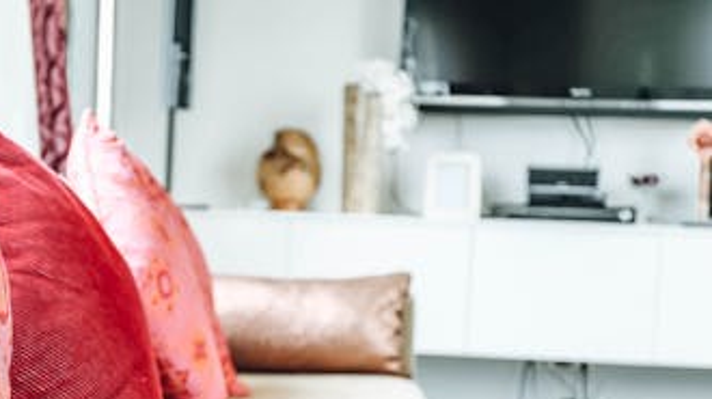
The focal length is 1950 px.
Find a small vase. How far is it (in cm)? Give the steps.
Position in the image: (363, 152)
Edges: (357, 85), (363, 210)
Apparent span = √((363 - 357)² + (210 - 85)²) = 125 px
Actual span ≈ 29.9 cm
Distance = focal length × actual span / apparent span = 1950 × 29.9 / 125 = 466.4 cm
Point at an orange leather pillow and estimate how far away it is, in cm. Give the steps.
Position in the image: (316, 324)
Edges: (218, 315), (408, 328)
Apparent span = √((408 - 218)² + (328 - 315)²) = 190 px
Actual span ≈ 35.3 cm
Distance = focal length × actual span / apparent span = 1950 × 35.3 / 190 = 362.3 cm
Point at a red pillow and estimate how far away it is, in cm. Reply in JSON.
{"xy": [67, 320], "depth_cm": 244.0}
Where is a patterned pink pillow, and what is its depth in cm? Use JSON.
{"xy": [156, 272], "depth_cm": 288.8}
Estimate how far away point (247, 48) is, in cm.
484.9
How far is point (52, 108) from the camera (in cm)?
392.7
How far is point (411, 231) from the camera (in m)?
4.541
